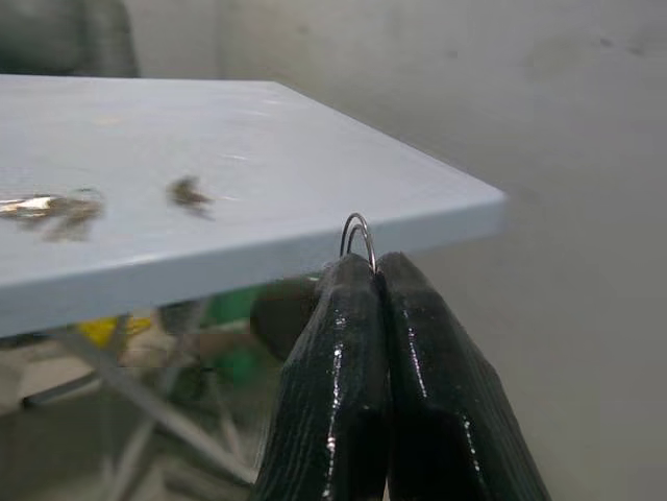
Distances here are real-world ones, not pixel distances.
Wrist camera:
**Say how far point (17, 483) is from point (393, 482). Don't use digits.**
Forty-three inches.

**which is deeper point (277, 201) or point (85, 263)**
Point (277, 201).

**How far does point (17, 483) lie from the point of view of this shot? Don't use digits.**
Thirty-three inches.

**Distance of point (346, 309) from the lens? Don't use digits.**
Three inches.

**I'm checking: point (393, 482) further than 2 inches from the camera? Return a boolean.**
True

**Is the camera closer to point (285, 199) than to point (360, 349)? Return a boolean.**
False

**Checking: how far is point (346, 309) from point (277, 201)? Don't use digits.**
Thirteen inches.

